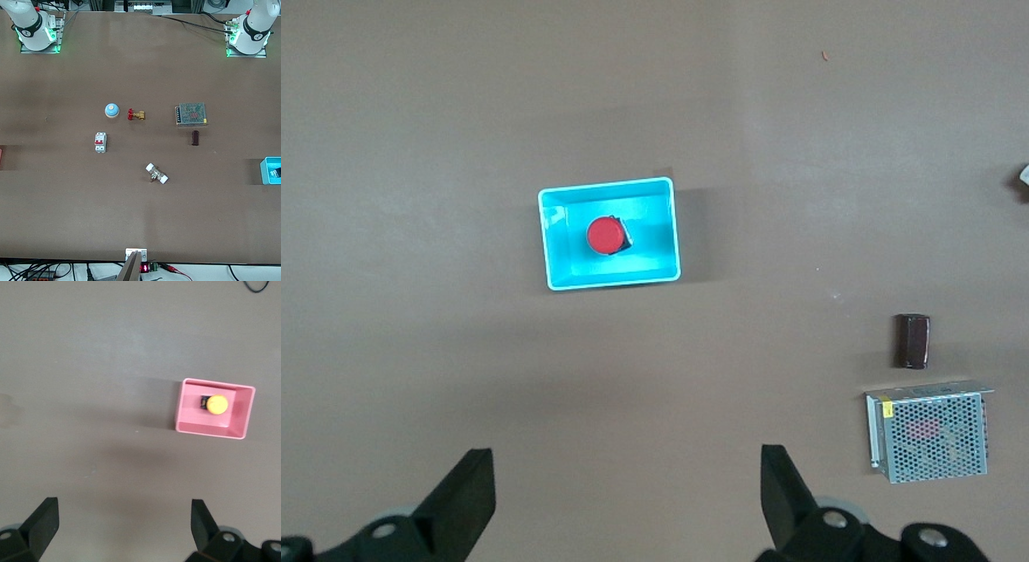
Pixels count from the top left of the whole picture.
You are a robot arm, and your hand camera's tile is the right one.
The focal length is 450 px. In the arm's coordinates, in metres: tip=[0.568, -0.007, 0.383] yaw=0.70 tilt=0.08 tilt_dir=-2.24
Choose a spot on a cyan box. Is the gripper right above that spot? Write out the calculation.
Cyan box: pixel (552, 240)
Where the gripper would land: (676, 302)
Error right in the image ~ -0.137 m
Error up in the image ~ 0.080 m
Image right, in the arm's axes = (cos(yaw), sin(yaw)) = (cos(0.70), sin(0.70)) = (0.765, 0.644)
Image up, in the arm's axes = (-sin(yaw), cos(yaw)) = (-0.644, 0.765)
Move = error right * image right + error up * image up = -0.137 * (0.765, 0.644) + 0.080 * (-0.644, 0.765) = (-0.156, -0.027) m
Goal = tip + move = (0.568, -0.007) + (-0.156, -0.027) = (0.412, -0.034) m
Length of the move = sqrt((-0.156)**2 + (-0.027)**2) = 0.158 m
Lined up (within 0.02 m)? 0.158 >= 0.02, so no
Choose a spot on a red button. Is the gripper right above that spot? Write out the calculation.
Red button: pixel (606, 234)
Where the gripper would land: (676, 302)
Error right in the image ~ -0.069 m
Error up in the image ~ 0.084 m
Image right, in the arm's axes = (cos(yaw), sin(yaw)) = (cos(0.70), sin(0.70)) = (0.765, 0.644)
Image up, in the arm's axes = (-sin(yaw), cos(yaw)) = (-0.644, 0.765)
Move = error right * image right + error up * image up = -0.069 * (0.765, 0.644) + 0.084 * (-0.644, 0.765) = (-0.107, 0.020) m
Goal = tip + move = (0.568, -0.007) + (-0.107, 0.020) = (0.461, 0.013) m
Length of the move = sqrt((-0.107)**2 + 0.020**2) = 0.109 m
Lined up (within 0.02 m)? 0.109 >= 0.02, so no
